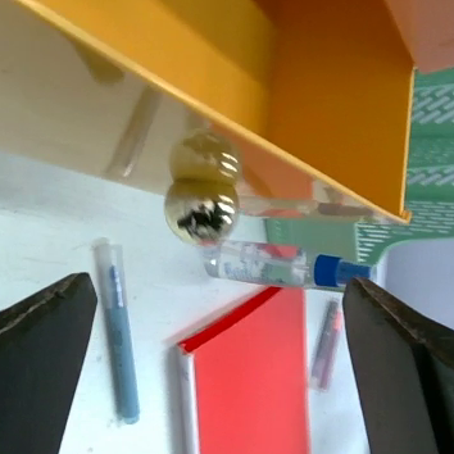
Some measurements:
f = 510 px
Operator: If the red folder at pixel [243, 363] were stacked directly on top of the blue pen at pixel [109, 254], which way would the red folder at pixel [243, 363] have to shift sideways in the image: left or right?
1) left 2) right
Robot: 1
Operator: A person faces the camera. To push the red folder at pixel [243, 363] toward the blue pen at pixel [109, 254], which way should they slide it, their left or right?
1) right 2) left
Robot: 1
Operator: If the items were numbered upward starting from the bottom of the picture, which of the bottle at pixel [254, 263] or the red folder at pixel [243, 363] gets the larger number?
1) the red folder 2) the bottle
Robot: 2
